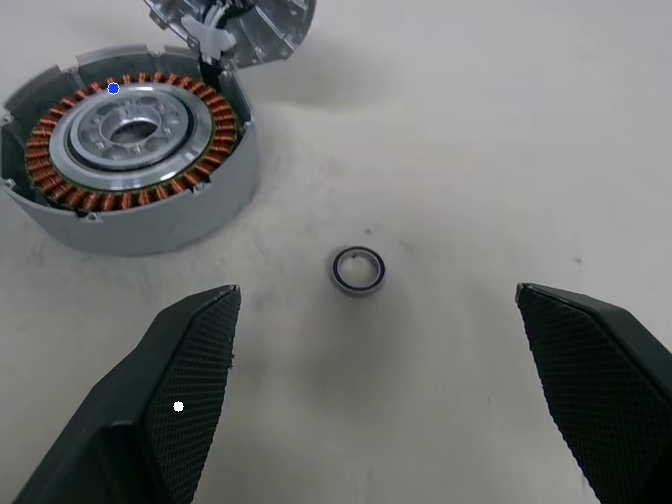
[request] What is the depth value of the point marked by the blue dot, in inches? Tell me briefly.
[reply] Approximately 6.7 inches.
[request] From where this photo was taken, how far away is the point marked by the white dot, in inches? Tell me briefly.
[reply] The point marked by the white dot sits about 2.6 inches away.
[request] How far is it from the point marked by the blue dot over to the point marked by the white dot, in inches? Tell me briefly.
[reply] About 6.1 inches apart.
